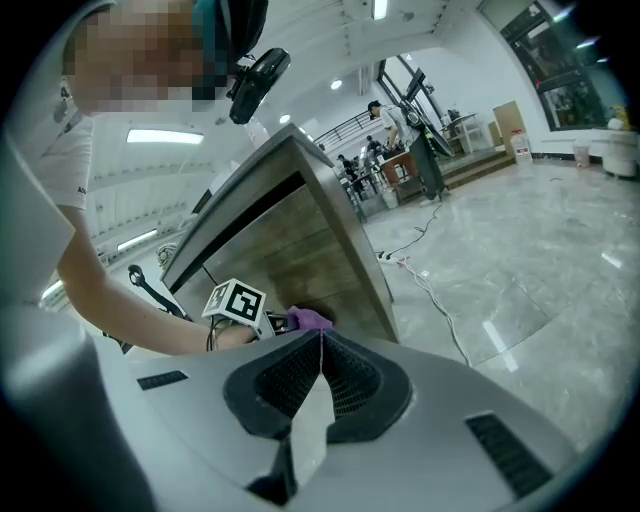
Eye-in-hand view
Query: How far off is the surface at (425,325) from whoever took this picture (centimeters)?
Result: 53.5 centimeters
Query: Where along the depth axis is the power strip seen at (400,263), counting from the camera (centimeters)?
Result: 100.6 centimeters
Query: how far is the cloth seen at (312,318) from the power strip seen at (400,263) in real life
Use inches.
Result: 36.2 inches
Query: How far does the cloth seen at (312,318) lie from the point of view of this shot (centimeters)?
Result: 30.5 centimeters
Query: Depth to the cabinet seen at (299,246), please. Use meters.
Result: 0.268 meters
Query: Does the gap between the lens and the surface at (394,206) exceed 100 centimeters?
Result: Yes
